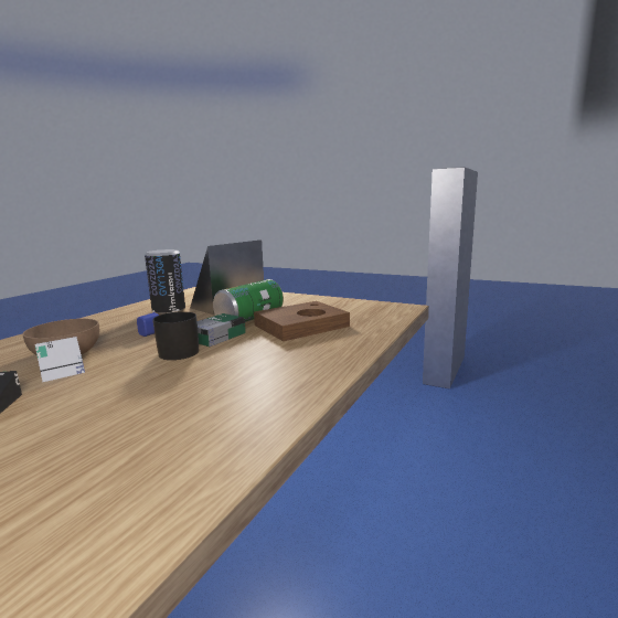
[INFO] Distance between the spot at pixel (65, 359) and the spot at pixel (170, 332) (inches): 5.4
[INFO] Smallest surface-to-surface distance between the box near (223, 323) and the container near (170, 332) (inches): 0.4
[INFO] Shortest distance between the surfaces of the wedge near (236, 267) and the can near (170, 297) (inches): 0.3
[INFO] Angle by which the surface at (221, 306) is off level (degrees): 90
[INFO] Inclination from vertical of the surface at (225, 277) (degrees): 0
